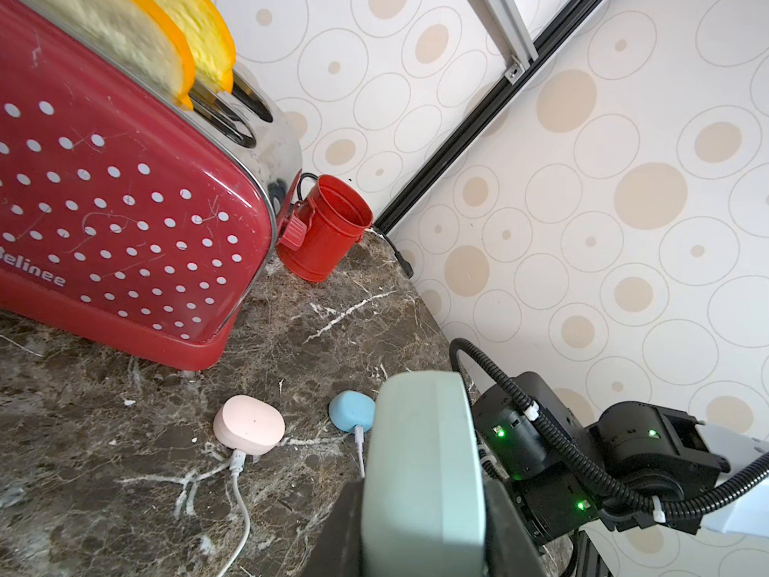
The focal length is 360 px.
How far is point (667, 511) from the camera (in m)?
0.247
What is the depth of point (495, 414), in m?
0.291
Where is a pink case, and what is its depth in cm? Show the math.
Pixel: (249, 426)
Opposite edges: (218, 413), (281, 438)
Apparent size = sqrt((281 - 218)^2 + (438 - 413)^2) = 68 px
True size: about 5.9 cm
Depth = focal length * true size / apparent size = 360 * 5.9 / 68 = 31.2 cm
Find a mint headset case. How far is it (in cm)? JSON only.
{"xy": [421, 477], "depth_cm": 7.8}
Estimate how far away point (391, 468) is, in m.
0.080
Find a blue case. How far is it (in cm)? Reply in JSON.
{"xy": [352, 410], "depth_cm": 41.6}
